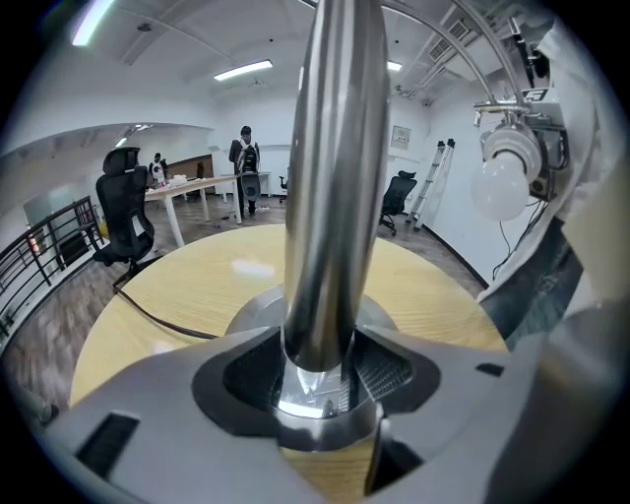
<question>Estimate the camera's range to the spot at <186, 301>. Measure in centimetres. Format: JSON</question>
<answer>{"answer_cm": 15.7}</answer>
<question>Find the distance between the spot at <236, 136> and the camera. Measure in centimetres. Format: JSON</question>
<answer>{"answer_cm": 319.4}</answer>
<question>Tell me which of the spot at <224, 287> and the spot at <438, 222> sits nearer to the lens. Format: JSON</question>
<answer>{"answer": "spot at <224, 287>"}</answer>
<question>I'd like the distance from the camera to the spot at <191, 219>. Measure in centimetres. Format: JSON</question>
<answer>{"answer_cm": 232.8}</answer>
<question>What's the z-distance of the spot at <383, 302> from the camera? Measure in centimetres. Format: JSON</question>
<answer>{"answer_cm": 18.9}</answer>
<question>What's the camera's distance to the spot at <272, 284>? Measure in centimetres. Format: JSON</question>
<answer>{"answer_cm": 20.6}</answer>
